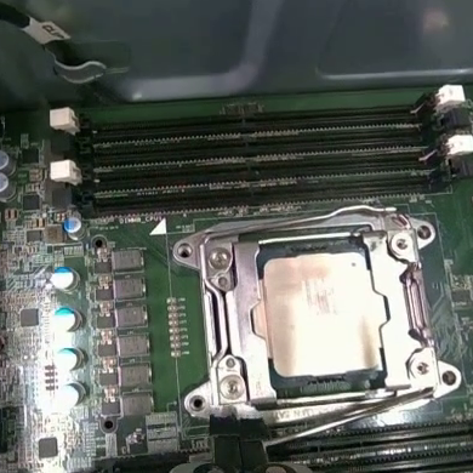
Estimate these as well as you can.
Moving the green motherboard @ <137, 200> away from the photo's centre by pushing: which side is the pusher on, right or left?
right
Tapping the cpu on its right edge sends it which way, toward the centre or away from the centre of the image?
toward the centre
